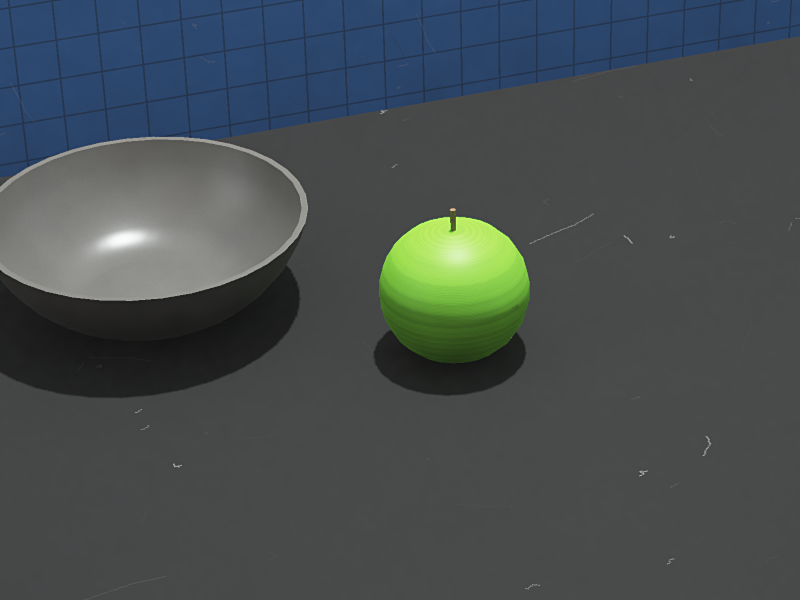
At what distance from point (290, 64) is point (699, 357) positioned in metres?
0.49

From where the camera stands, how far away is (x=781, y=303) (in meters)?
1.16

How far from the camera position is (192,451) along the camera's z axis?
1.07m

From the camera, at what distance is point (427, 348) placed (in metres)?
1.10

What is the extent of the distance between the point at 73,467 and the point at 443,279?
6.98 inches

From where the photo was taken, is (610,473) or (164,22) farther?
(164,22)

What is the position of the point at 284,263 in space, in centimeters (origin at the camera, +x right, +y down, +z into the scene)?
(-5.2, -1.6, 113.6)

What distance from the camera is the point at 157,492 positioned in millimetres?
1050

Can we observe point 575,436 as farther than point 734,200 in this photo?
No

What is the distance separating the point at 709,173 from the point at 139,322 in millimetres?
324

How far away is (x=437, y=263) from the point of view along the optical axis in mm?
1092

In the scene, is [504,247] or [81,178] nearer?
[504,247]

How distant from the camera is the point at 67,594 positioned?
39.12 inches

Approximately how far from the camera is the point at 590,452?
3.498 ft

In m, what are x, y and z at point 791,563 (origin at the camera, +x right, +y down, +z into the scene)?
(0.155, 0.104, 0.998)

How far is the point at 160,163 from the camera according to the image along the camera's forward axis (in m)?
1.22

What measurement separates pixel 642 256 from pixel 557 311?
0.211ft

